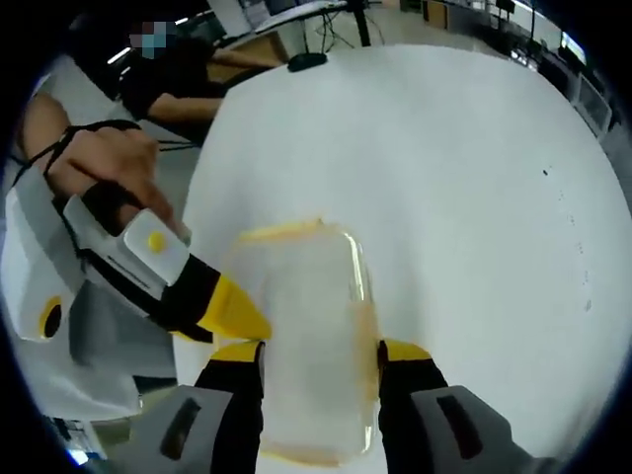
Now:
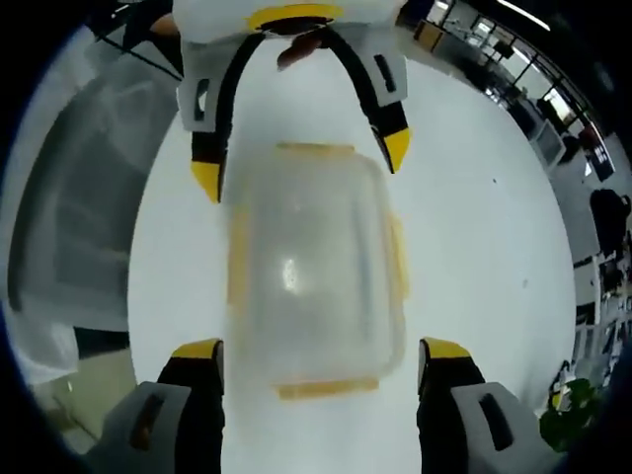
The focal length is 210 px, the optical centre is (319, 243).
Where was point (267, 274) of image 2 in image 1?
[275, 344]
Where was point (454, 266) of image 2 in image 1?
[490, 317]
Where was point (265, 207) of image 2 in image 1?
[269, 280]
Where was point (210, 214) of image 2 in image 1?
hidden
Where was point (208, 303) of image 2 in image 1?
hidden
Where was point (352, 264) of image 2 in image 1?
[356, 334]
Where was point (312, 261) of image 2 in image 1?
[315, 333]
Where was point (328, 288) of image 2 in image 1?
[331, 359]
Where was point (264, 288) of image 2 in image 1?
[273, 357]
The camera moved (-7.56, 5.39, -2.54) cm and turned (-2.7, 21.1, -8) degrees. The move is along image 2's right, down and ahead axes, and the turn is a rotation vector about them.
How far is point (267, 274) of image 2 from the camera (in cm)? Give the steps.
In image 1: (275, 344)
Lens distortion: too large to triangulate
Depth ≈ 19.0 cm
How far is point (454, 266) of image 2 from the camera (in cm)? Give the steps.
In image 1: (490, 317)
Lens distortion: too large to triangulate
Depth ≈ 22.1 cm
